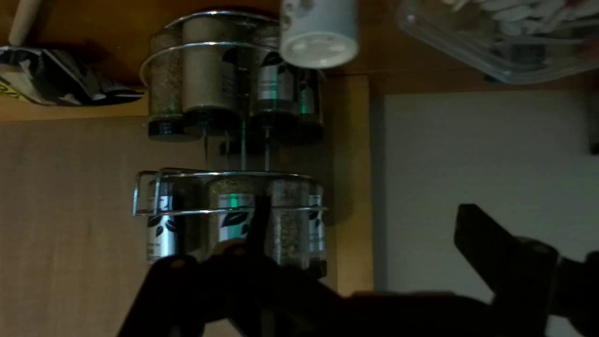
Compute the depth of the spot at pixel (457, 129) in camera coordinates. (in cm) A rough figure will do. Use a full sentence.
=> The camera is separated from the spot at pixel (457, 129) by 51 cm.
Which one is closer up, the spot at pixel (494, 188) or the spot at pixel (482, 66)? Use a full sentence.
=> For the spot at pixel (494, 188) versus the spot at pixel (482, 66), closer to the camera is the spot at pixel (482, 66).
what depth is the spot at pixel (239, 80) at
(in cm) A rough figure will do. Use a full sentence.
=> The spot at pixel (239, 80) has a depth from the camera of 28 cm.
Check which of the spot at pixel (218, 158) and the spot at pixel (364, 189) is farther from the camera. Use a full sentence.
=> When the spot at pixel (218, 158) and the spot at pixel (364, 189) are compared by camera distance, the farther is the spot at pixel (364, 189).
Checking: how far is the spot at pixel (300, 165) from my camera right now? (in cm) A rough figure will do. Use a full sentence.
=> The scene depth at the spot at pixel (300, 165) is 41 cm.
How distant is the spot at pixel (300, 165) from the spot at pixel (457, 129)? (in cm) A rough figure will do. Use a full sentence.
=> The 3D distance between the spot at pixel (457, 129) and the spot at pixel (300, 165) comes to 26 cm.
